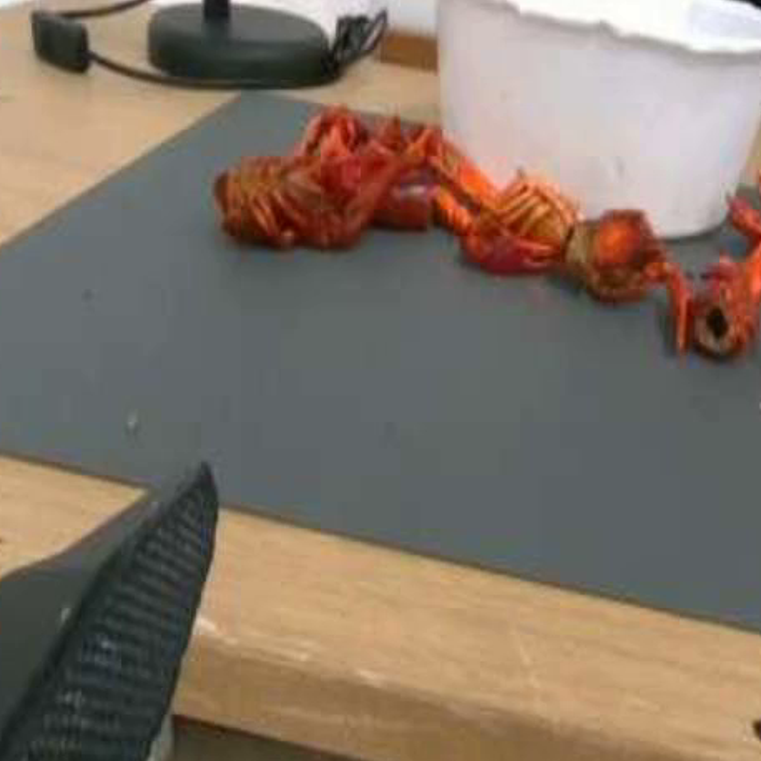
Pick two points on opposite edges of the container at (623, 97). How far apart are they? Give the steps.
Real size ≈ 18.0 cm
Edges: (439, 50), (754, 132)
Apparent size = √((754 − 439)² + (132 − 50)²) = 325 px
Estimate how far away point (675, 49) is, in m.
0.40
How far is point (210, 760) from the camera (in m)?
1.11
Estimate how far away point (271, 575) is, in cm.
22.6
